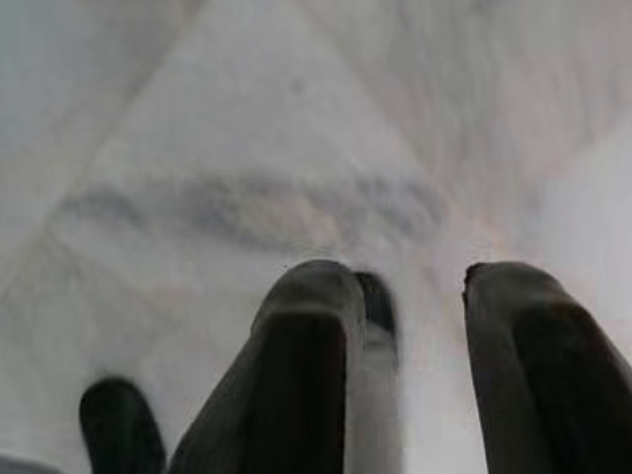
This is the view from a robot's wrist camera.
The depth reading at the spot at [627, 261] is 0.608 m.
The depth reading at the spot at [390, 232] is 0.640 m.
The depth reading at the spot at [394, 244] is 0.640 m.
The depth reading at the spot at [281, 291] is 0.084 m.
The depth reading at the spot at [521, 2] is 0.626 m.
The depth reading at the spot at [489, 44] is 0.630 m.
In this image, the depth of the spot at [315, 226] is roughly 0.652 m.
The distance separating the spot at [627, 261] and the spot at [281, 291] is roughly 0.609 m.
